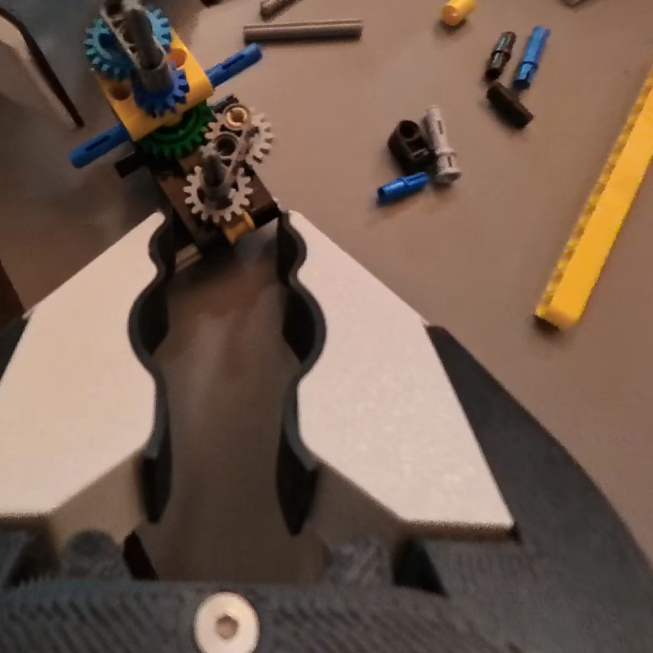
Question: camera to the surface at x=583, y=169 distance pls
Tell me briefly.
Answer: 177 mm from the camera.

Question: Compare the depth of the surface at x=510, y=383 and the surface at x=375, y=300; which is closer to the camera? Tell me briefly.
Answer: Closer: the surface at x=375, y=300

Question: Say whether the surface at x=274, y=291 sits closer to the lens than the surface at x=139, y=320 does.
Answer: no

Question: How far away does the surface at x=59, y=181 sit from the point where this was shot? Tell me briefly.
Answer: About 144 mm.

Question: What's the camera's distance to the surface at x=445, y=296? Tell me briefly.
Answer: I'd estimate 161 mm.

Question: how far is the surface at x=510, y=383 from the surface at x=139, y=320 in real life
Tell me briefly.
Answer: Close to 108 mm.

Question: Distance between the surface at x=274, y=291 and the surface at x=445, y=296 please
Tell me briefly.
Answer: About 49 mm apart.

